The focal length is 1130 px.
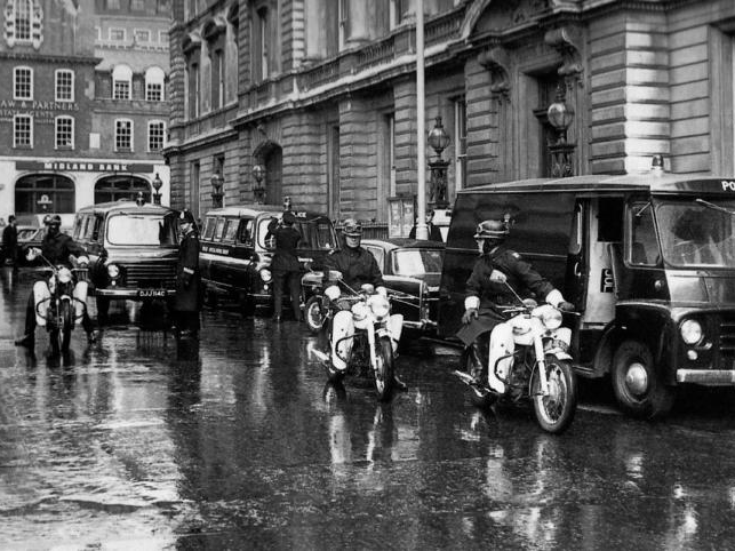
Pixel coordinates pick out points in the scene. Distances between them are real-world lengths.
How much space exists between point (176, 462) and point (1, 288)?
79.3ft

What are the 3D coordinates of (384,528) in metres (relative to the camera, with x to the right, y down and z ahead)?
(0.09, 1.37, 6.15)

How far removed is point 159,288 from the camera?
67.7 ft

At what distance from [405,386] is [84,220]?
43.0ft

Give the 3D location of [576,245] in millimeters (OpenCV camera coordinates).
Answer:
(2111, -306, 11508)

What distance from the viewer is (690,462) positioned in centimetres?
833

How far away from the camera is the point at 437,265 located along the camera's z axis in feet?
57.9

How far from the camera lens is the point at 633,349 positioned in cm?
1046

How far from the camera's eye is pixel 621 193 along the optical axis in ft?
36.3

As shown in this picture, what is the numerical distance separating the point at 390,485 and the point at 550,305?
10.1 feet

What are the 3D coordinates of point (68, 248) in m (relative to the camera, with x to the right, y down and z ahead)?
(-4.18, -0.38, 15.72)

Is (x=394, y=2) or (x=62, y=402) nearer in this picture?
(x=62, y=402)

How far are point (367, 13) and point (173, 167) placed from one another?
2277cm

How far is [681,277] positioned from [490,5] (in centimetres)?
1713

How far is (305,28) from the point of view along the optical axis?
39.0 m

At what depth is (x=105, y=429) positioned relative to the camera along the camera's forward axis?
30.5 ft

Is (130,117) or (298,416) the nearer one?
(298,416)

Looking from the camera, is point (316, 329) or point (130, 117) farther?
point (130, 117)

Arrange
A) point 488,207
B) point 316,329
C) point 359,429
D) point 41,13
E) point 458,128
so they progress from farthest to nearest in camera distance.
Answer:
point 41,13 > point 458,128 > point 316,329 > point 488,207 > point 359,429

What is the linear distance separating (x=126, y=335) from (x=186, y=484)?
11.1 meters

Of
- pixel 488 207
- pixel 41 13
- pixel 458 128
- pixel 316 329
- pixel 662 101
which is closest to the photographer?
pixel 488 207

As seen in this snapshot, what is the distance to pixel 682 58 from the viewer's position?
22431 millimetres

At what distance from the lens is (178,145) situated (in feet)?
178
